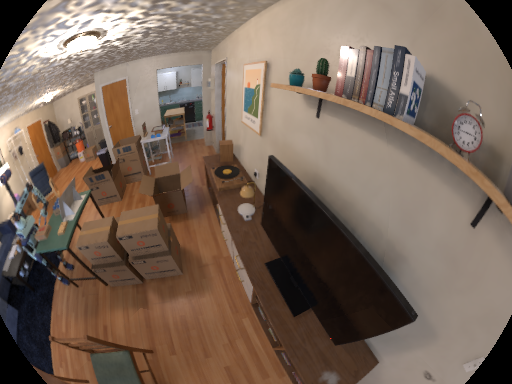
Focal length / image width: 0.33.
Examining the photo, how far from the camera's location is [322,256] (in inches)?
26.58

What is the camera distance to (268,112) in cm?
131.5

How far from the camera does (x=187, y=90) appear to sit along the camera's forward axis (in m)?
5.71

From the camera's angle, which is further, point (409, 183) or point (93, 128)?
point (93, 128)

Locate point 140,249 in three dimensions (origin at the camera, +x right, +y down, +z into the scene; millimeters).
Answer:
(-1035, 515, 1230)

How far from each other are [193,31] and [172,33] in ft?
0.90

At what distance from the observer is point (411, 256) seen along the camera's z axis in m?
0.45

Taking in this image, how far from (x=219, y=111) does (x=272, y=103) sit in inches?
97.61

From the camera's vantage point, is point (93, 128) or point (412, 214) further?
point (93, 128)

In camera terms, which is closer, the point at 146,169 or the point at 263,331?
the point at 263,331

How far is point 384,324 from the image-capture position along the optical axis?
0.35m

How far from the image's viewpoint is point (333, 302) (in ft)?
2.04

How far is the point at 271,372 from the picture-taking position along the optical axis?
2.818 feet

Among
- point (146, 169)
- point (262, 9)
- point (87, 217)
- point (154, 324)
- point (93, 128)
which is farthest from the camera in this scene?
point (93, 128)

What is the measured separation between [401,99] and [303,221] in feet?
2.10

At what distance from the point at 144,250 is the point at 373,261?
1.64 metres

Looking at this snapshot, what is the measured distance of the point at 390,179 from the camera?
0.53m

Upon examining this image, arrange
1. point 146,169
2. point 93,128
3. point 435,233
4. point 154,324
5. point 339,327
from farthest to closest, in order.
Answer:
1. point 93,128
2. point 146,169
3. point 154,324
4. point 339,327
5. point 435,233

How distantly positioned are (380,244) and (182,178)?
7.674ft

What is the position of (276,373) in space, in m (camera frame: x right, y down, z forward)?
(0.173, 1.536, 0.849)

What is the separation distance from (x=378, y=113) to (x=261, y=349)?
1.76 metres

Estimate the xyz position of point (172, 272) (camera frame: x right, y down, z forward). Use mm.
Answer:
(-874, 842, 1506)

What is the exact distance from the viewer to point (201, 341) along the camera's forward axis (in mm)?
1053
